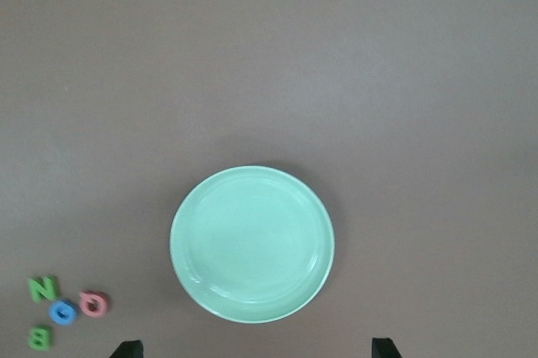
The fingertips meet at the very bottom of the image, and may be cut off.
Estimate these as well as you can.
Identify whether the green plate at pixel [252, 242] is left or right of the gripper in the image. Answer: Left.
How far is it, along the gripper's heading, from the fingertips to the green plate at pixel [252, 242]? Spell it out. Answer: Thirty-three centimetres.
